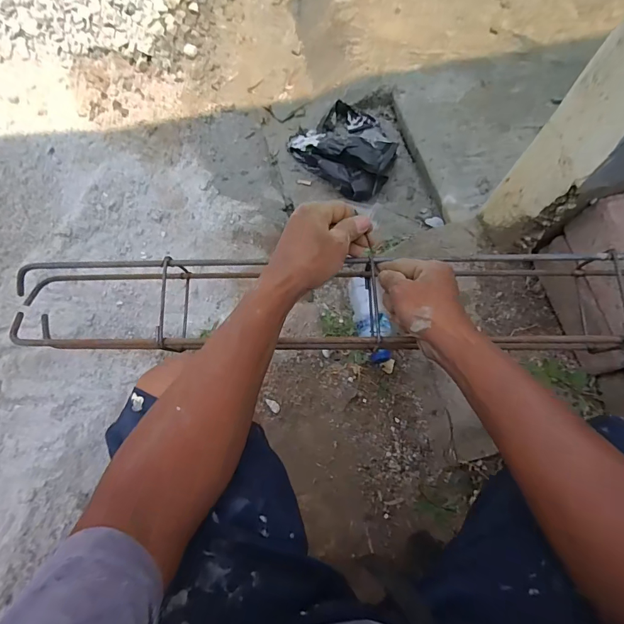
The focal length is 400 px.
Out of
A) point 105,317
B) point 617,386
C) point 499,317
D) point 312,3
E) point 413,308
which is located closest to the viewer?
point 413,308

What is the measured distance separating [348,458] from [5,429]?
571 millimetres

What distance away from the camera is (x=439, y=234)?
0.725 m

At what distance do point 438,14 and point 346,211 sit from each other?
31.01 inches

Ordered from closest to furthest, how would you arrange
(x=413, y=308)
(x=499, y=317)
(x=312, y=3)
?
1. (x=413, y=308)
2. (x=499, y=317)
3. (x=312, y=3)

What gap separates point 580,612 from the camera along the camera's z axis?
309 millimetres

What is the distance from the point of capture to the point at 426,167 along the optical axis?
807mm

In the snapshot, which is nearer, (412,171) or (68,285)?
(68,285)

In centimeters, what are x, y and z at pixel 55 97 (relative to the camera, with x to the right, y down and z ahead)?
(-57.6, -48.2, 89.5)

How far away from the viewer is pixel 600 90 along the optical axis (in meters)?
0.418

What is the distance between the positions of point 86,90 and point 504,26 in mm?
946

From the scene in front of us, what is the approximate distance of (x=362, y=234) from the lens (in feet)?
1.406

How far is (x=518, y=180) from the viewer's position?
1.908ft

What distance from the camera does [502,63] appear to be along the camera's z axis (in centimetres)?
85.1

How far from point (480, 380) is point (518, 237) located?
0.382m

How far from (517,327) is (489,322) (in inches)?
1.75

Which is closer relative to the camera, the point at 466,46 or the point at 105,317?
the point at 105,317

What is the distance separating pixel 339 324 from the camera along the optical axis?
0.739 m

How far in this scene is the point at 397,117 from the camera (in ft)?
2.874

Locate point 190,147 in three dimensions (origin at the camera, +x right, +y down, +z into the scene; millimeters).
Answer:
(-269, -364, 883)

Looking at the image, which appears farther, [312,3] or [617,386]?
[312,3]

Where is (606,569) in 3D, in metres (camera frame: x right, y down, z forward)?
(0.192, 0.168, 0.260)

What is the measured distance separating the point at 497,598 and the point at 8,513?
2.060 ft
